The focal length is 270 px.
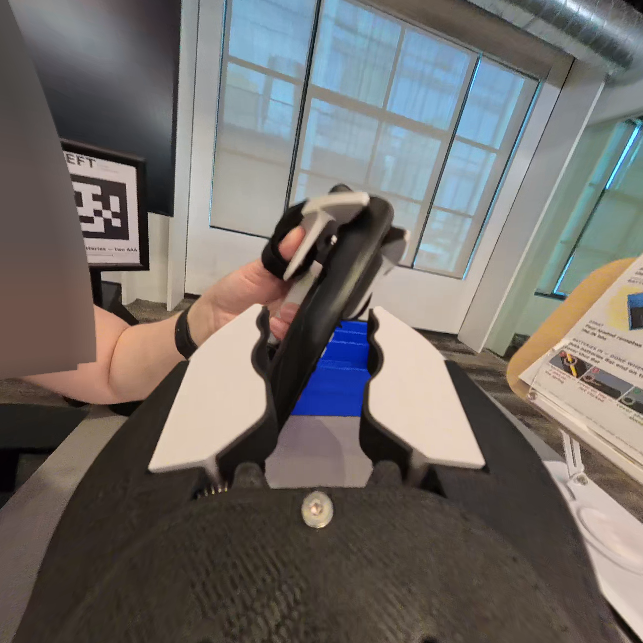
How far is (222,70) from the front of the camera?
7.456 ft

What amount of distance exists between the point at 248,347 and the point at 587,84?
403.2 centimetres

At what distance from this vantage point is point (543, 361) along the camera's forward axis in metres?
0.38

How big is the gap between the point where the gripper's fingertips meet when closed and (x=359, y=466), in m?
0.31

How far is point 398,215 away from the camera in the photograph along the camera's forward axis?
2963 millimetres

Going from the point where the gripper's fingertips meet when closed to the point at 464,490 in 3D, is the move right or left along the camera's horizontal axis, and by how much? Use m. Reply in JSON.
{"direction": "right", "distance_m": 0.031}

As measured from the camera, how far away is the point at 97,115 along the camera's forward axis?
3.505 feet

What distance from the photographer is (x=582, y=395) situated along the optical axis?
1.090ft

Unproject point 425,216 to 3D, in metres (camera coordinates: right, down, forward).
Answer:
(1.160, -1.171, 3.020)

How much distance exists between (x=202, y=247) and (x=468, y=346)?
3276 millimetres

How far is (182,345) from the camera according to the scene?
0.27 m

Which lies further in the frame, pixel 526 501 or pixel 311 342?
pixel 311 342

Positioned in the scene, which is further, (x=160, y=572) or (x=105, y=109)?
(x=105, y=109)

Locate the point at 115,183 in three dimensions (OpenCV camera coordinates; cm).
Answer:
(-54.2, -36.3, 70.8)

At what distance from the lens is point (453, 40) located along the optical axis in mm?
2397

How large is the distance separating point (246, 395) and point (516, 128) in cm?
401.0

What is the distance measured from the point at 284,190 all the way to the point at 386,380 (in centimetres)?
293.3

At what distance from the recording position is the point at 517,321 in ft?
10.51

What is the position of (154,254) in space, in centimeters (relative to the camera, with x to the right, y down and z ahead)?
(-150.4, -60.2, 243.0)

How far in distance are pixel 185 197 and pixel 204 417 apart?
2.87 m

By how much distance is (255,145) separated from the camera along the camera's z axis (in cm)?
250.2

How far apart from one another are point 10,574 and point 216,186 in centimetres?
287.5

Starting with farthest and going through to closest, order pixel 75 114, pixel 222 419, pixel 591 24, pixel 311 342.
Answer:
pixel 591 24, pixel 75 114, pixel 311 342, pixel 222 419

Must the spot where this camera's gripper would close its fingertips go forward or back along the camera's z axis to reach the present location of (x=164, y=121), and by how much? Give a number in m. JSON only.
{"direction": "forward", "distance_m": 0.969}

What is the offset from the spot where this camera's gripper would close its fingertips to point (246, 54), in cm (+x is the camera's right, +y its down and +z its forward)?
(-62.6, -223.4, 211.5)

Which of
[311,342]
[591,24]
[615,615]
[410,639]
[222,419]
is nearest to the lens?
[410,639]

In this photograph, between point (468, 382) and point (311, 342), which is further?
point (311, 342)
